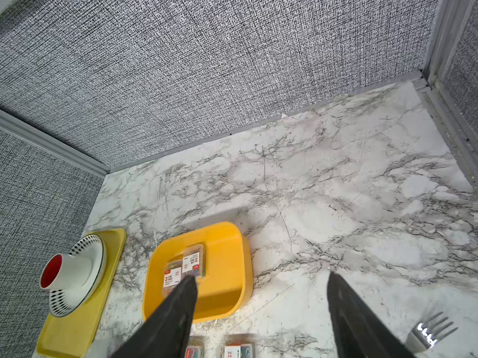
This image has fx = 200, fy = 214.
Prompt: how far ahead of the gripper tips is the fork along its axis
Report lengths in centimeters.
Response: Roughly 10.4 cm.

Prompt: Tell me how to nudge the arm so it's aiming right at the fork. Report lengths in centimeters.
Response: Move 23.7 cm to the right and 24.5 cm down to align with the fork.

